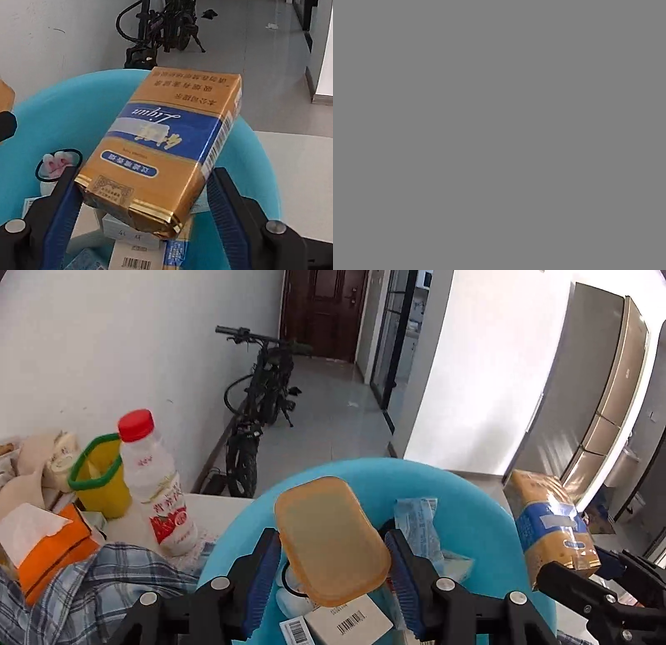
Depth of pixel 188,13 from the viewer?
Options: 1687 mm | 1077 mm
1687 mm

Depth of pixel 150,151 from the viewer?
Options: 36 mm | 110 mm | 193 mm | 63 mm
110 mm

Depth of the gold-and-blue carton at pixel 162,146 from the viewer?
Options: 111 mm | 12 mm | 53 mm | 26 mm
111 mm

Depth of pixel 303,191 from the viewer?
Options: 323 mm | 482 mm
323 mm

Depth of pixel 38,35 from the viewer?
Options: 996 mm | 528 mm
996 mm

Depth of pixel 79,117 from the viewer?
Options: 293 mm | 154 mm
293 mm

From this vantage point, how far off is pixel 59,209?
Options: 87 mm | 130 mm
87 mm

